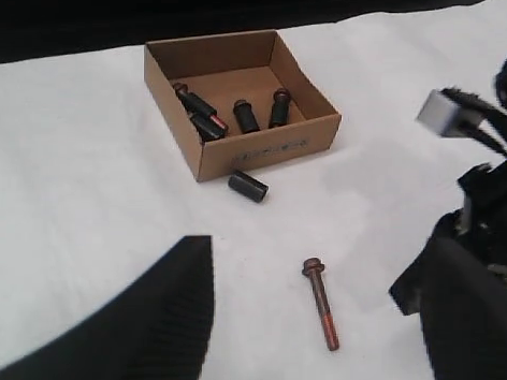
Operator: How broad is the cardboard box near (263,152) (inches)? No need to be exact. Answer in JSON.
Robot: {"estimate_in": 6}
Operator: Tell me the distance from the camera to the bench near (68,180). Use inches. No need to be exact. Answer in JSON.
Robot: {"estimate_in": 18}
